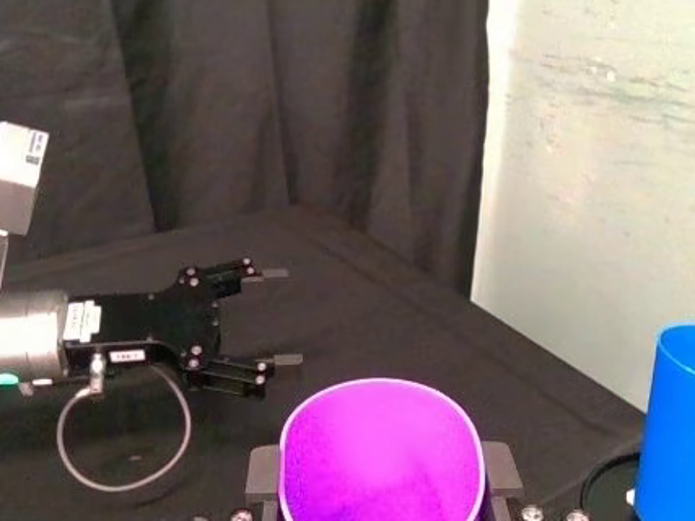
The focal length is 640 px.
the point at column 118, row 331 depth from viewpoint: 406 mm.
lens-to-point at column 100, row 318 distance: 410 mm.
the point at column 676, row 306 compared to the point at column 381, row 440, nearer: The point at column 381, row 440.
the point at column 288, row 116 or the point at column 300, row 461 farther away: The point at column 288, row 116.
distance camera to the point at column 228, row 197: 895 mm.
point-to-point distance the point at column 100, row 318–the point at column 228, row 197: 501 mm.
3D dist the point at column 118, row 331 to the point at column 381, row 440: 281 mm.
